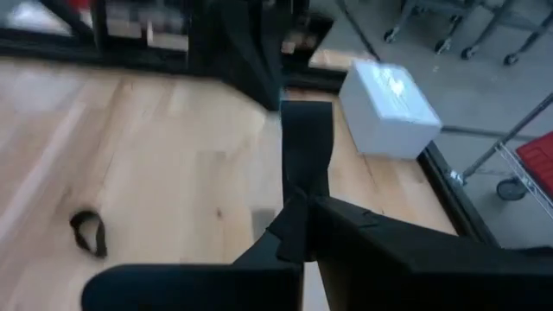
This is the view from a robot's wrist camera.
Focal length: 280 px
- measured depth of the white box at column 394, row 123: 40.5cm
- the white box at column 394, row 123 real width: 16.1cm
